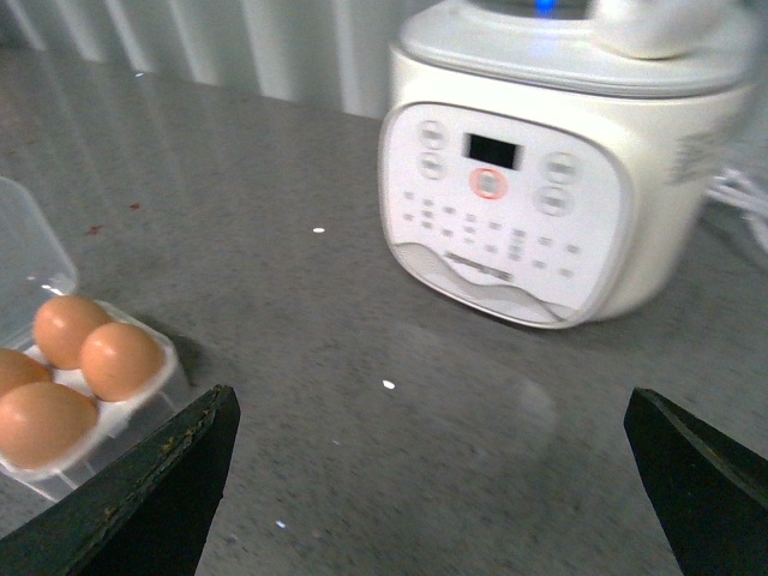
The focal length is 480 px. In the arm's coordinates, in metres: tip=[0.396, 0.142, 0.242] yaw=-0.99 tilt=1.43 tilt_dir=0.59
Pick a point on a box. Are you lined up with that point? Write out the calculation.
Box: pixel (118, 429)
Going straight down, the gripper lands: below the picture
Offset right in the picture ≈ -0.165 m
Offset up in the picture ≈ 0.095 m
Picture right, in the arm's axes = (cos(yaw), sin(yaw)) = (cos(-0.99), sin(-0.99)) = (0.549, -0.836)
Picture up, in the arm's axes = (-sin(yaw), cos(yaw)) = (0.836, 0.549)
Move = offset right * picture right + offset up * picture up = -0.165 * (0.549, -0.836) + 0.095 * (0.836, 0.549) = (-0.011, 0.190) m
Goal = tip + move = (0.396, 0.142) + (-0.011, 0.190) = (0.385, 0.332) m
Distance to move = sqrt((-0.011)^2 + 0.190^2) = 0.190 m
Lined up (within 0.02 m)? 0.190 >= 0.02, so no
